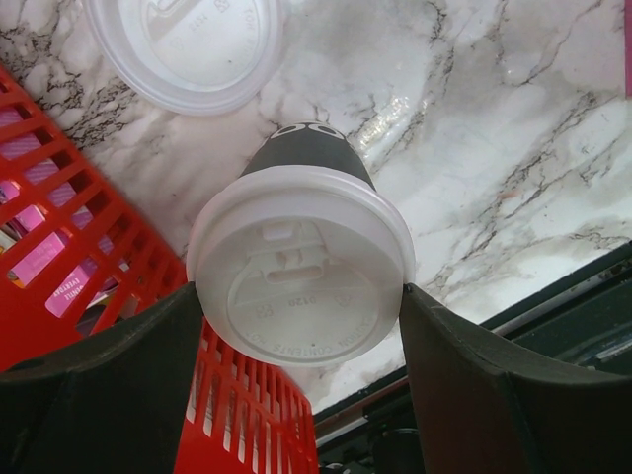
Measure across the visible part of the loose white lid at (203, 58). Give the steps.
Real size ~ 8.7 cm
Endpoints: (107, 58), (277, 58)
Size in pixels = 277 - 107 = 170 px
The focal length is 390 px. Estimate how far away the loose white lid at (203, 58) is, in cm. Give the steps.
Distance = focal length * real size / size in pixels = 390 * 8.7 / 170 = 20.0 cm
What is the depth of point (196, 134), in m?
0.23
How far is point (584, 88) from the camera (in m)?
0.21
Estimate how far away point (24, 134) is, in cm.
19.3
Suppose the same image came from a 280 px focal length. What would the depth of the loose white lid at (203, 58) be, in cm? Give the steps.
Distance = focal length * real size / size in pixels = 280 * 8.7 / 170 = 14.3 cm
